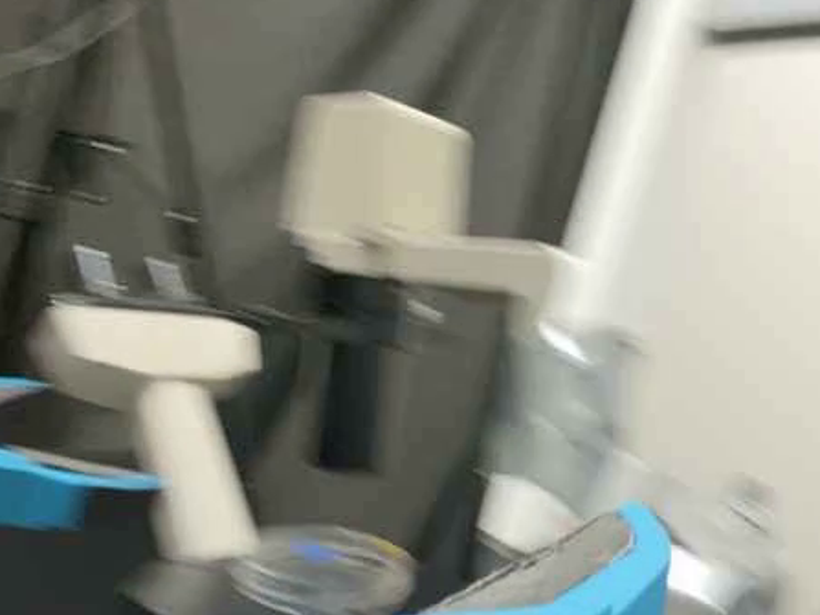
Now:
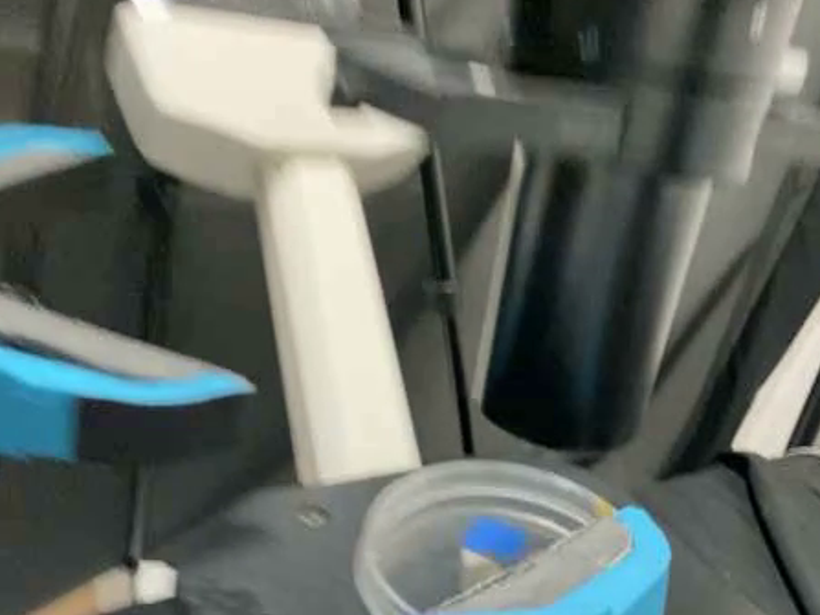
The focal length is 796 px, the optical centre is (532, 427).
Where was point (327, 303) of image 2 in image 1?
[196, 458]
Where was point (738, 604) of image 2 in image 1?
[464, 581]
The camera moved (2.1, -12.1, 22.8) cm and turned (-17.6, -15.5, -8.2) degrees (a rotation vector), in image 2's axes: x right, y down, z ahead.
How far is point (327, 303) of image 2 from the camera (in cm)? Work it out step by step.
Match in image 1: (196, 458)
Lens distortion: small
Corrected for the turn = (196, 458) rotated by (17.6, 15.5, 8.2) degrees = (437, 182)
Parallax in y = 182 − 303 = -121 px
Pixels from centre = 182 − 427 = -245 px
Depth = (focal length × move down − pixels from centre × move ahead) / parallax = (796 × (-12.1) − (-245) × 22.8) / (-121) = (-9631.6 − (-5586)) / (-121) = -4045.6 / (-121) = 33.4 cm
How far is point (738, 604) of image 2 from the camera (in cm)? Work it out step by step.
Match in image 1: (464, 581)
Lens distortion: small
Corrected for the turn = (464, 581) rotated by (17.6, 15.5, 8.2) degrees = (678, 338)
Parallax in y = 338 − 604 = -266 px
Pixels from centre = 338 − 427 = -89 px
Depth = (focal length × move down − pixels from centre × move ahead) / parallax = (796 × (-12.1) − (-89) × 22.8) / (-266) = (-9631.6 − (-2029.2)) / (-266) = -7602.4 / (-266) = 28.6 cm
